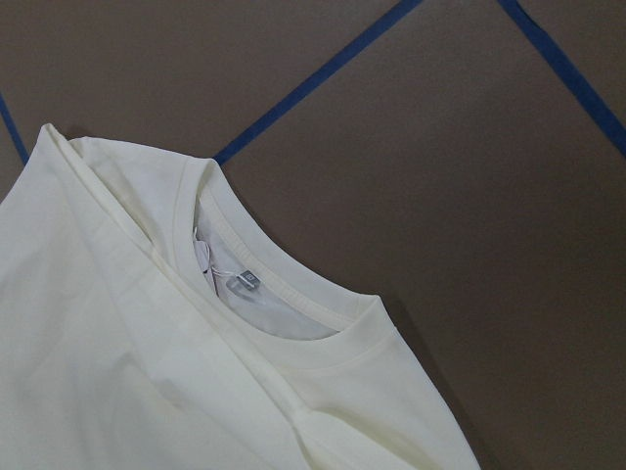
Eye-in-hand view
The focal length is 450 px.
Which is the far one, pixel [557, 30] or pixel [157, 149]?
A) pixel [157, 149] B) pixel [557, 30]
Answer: A)
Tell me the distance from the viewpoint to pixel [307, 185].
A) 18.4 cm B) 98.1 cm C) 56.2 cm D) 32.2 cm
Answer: D)
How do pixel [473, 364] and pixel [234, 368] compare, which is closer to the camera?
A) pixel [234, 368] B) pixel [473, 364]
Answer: B)
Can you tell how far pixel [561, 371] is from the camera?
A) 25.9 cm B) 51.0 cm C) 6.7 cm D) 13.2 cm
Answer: A)
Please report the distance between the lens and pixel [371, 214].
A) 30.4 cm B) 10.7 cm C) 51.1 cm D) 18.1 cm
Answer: A)
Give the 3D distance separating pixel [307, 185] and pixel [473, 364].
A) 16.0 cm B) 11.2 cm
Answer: A)
